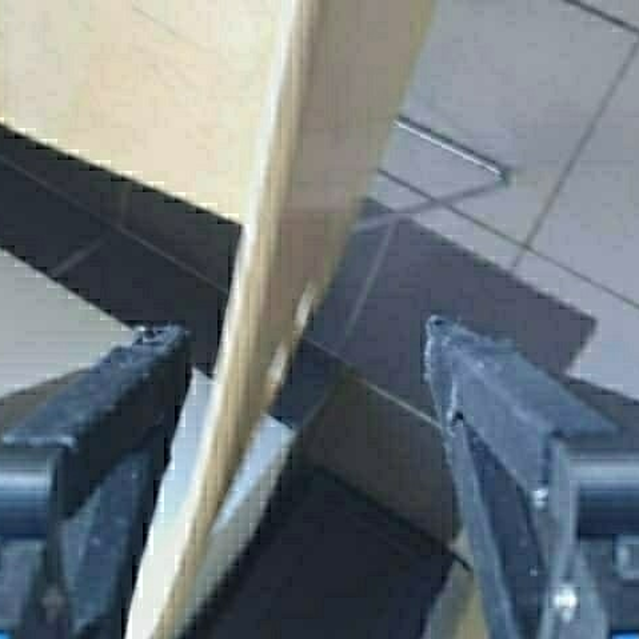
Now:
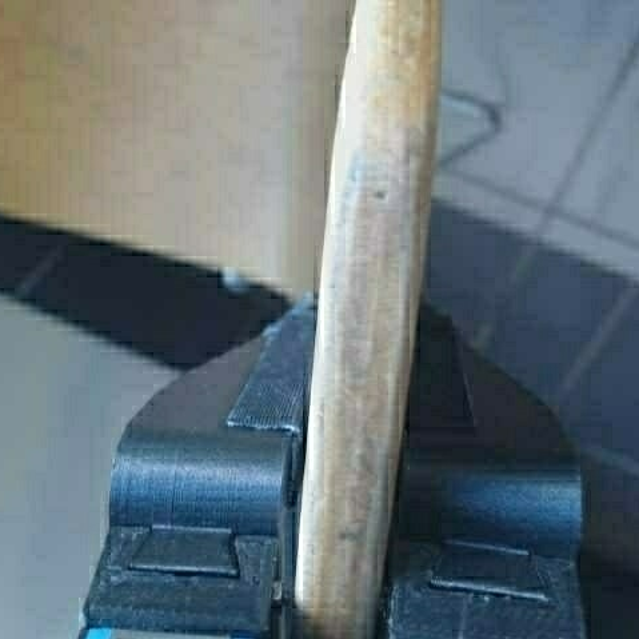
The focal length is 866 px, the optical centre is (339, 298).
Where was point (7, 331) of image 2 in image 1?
[75, 324]
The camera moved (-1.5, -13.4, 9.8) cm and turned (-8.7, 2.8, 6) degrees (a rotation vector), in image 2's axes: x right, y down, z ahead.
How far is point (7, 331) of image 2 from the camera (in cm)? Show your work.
In image 1: (75, 324)
Lens distortion: small
Corrected for the turn = (75, 324) rotated by (8.7, -2.8, -6) degrees = (24, 222)
Shift in y = 222 − 331 = -109 px
Pixels from centre = 222 − 298 = -76 px
Depth = (focal length × move down − pixels from centre × move ahead) ÷ shift = (866 × (-13.4) − (-76) × 9.8) ÷ (-109) = (-11604.4 − (-744.8)) ÷ (-109) = -10859.6 ÷ (-109) = 99.6 cm
